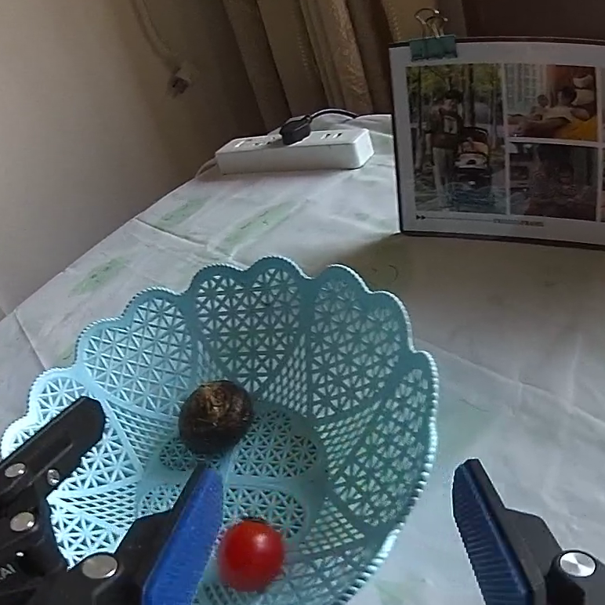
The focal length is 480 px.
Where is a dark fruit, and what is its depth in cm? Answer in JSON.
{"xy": [215, 416], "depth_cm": 22.9}
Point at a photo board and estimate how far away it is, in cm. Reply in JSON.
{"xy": [590, 144], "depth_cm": 26.8}
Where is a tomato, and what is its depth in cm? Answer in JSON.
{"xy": [251, 553], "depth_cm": 17.6}
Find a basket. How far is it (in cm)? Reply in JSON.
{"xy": [343, 332], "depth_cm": 24.3}
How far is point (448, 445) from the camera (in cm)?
21.9
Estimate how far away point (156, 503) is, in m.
0.23
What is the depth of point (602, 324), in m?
0.25
